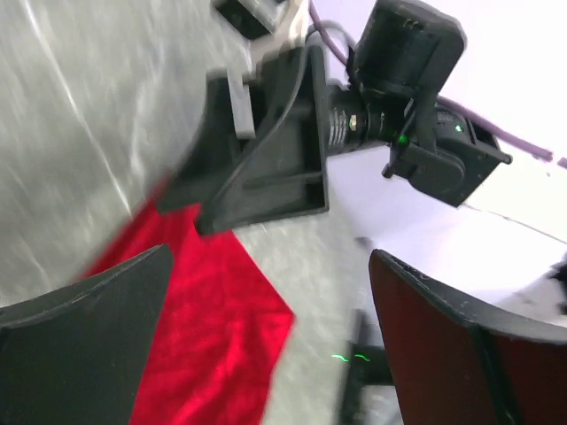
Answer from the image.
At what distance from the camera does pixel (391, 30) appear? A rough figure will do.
23 centimetres

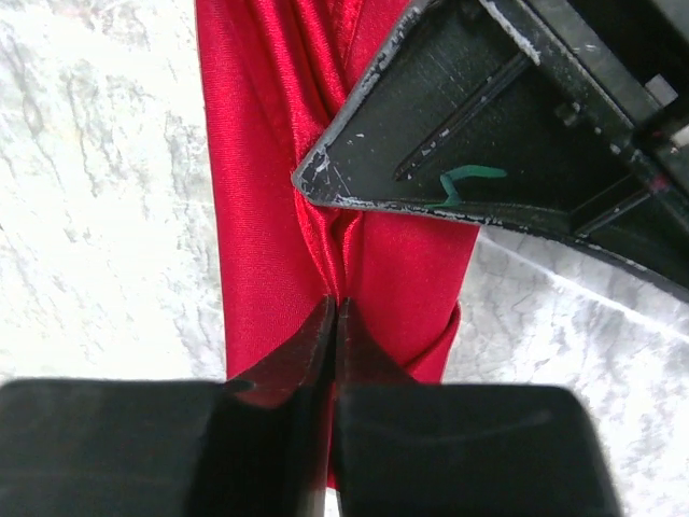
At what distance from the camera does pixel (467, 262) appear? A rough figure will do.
16 centimetres

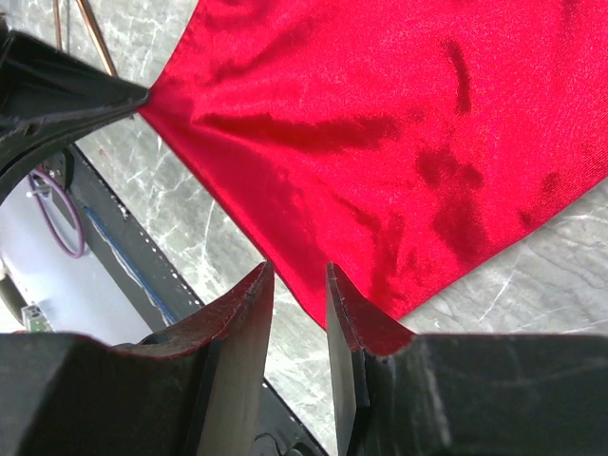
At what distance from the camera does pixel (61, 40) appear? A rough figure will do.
39 centimetres

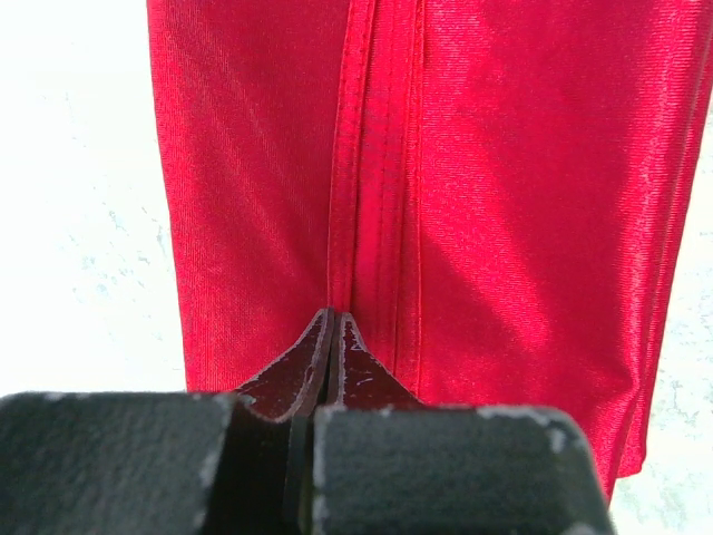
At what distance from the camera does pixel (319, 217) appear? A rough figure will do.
14 centimetres

